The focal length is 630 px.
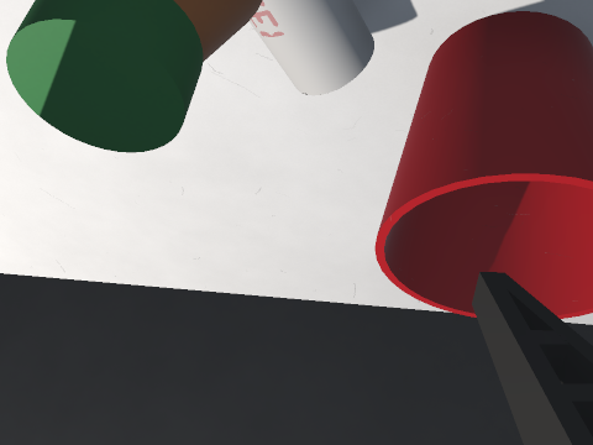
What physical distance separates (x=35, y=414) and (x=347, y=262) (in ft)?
1.349

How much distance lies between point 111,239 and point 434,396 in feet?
1.096

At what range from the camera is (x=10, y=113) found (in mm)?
314

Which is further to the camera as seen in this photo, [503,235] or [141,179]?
[141,179]

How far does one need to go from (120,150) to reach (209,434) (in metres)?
0.518

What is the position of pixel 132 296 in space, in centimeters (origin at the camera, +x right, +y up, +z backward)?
(-17.9, -8.0, -68.3)

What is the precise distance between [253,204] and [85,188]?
0.329ft

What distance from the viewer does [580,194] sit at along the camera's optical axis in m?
0.236

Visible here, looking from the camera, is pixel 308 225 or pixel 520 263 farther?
pixel 308 225

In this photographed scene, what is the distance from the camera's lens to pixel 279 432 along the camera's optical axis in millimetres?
579

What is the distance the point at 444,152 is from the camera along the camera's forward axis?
0.187 meters

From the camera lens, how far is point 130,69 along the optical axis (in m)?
0.098

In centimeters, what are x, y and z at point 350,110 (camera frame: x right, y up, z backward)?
(2.3, 4.9, -27.5)

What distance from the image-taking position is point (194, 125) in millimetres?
300

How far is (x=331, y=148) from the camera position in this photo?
299mm

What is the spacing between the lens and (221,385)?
612 mm
